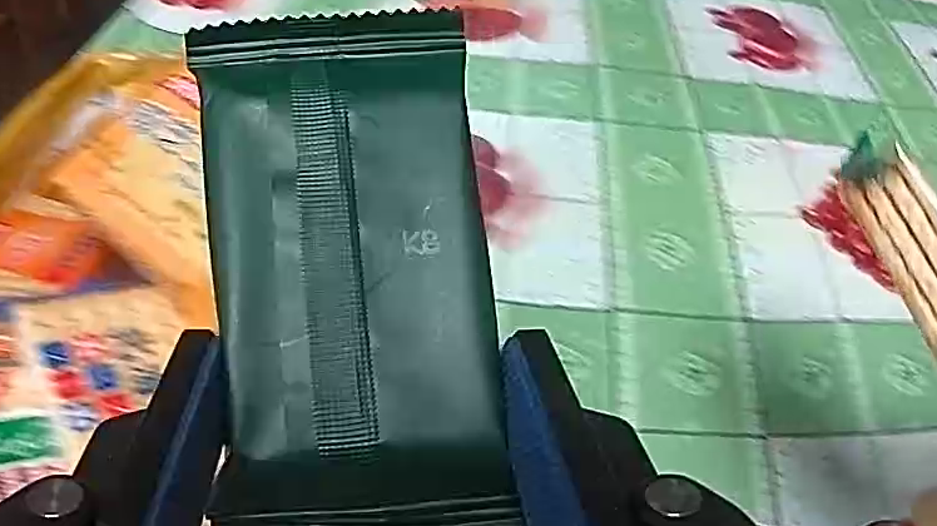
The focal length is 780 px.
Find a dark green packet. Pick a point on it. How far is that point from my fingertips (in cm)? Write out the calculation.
Where the fingertips would meet: at (360, 351), depth ≈ 13.1 cm
Dark green packet: at (340, 178), depth ≈ 12.3 cm
Ahead = object depth - fingertip depth = 12.3 - 13.1 = -0.8 cm
Right of the fingertips ≈ -0.3 cm
Down from the fingertips ≈ -3.0 cm
Total distance = sqrt(ahead^2 + right^2 + down^2) = sqrt((-0.8)^2 + (-0.3)^2 + (-3.0)^2) = 3.1 cm
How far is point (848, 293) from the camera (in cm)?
29.4
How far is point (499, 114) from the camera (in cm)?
41.0
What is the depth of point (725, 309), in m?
0.294
